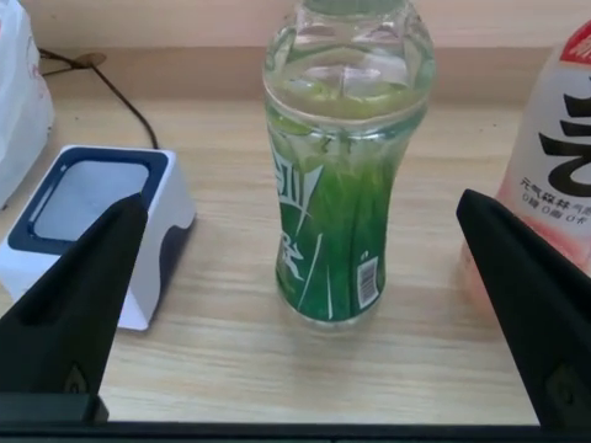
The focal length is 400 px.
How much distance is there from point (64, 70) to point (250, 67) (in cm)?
26.5

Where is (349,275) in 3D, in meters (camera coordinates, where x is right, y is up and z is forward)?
(0.029, -0.029, 0.221)

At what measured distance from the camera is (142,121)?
46.1 cm

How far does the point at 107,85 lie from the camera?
0.51m

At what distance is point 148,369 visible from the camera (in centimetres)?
27.4

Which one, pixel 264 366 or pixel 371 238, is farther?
pixel 264 366

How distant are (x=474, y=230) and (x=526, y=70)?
0.47 metres

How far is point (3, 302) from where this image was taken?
1.015ft

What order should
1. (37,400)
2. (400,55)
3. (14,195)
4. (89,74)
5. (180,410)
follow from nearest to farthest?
1. (37,400)
2. (400,55)
3. (180,410)
4. (14,195)
5. (89,74)

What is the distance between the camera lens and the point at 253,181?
1.272 feet

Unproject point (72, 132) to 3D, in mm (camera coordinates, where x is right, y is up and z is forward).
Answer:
(-261, 104, 453)

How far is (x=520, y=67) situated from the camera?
0.50 metres

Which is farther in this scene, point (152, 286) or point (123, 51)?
point (123, 51)

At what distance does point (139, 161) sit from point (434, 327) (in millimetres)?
247

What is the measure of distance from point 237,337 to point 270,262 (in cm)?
6.8

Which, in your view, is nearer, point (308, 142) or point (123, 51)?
point (308, 142)

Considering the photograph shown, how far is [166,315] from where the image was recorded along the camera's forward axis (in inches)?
11.78

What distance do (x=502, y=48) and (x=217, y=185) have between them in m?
0.41

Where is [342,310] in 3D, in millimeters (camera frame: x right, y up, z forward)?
(28, -53, 240)

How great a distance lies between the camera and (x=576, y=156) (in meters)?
0.17

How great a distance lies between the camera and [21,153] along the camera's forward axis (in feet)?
1.21

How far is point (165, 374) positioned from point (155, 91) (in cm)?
36.6

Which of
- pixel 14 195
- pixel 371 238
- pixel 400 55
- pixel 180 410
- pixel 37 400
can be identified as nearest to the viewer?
pixel 37 400
